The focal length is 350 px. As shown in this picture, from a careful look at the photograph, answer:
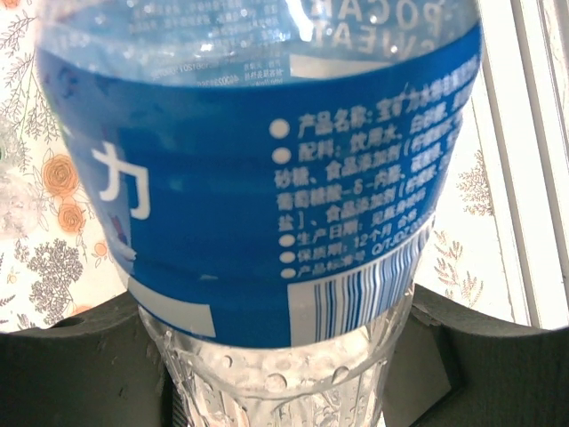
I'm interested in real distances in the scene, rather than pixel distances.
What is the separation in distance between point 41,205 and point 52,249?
1.76 inches

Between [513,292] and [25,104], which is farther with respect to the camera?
[25,104]

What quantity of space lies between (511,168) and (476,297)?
108mm

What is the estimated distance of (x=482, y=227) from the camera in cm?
28.1

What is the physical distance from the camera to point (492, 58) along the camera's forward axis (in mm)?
273

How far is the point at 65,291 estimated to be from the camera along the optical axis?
336mm

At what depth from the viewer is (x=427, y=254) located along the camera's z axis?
0.288 m

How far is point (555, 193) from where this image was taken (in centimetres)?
27.3

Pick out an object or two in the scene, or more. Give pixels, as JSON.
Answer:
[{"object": "blue-label bottle", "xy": [267, 196]}]

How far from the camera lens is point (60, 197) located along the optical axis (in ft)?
1.088

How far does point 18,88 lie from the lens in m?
0.332

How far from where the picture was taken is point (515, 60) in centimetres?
27.1

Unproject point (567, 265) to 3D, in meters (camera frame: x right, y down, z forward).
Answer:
(0.229, 0.041, 0.275)

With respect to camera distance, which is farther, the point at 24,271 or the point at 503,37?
the point at 24,271

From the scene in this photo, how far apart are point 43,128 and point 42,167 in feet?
0.123

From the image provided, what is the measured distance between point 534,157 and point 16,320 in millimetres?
497

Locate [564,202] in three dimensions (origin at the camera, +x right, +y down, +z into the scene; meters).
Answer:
(0.224, -0.009, 0.272)
